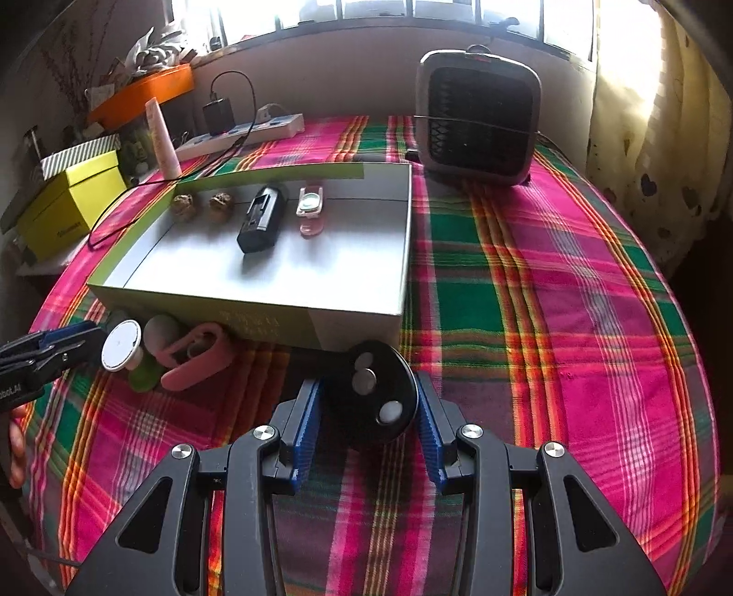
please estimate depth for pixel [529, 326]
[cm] About 14.2 cm
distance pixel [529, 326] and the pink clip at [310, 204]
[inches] About 6.4 in
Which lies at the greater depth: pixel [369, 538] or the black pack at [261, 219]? The black pack at [261, 219]
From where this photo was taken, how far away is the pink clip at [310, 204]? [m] About 0.186 m
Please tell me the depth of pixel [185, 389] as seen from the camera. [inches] About 5.1 in
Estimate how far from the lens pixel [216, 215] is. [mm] About 212 mm
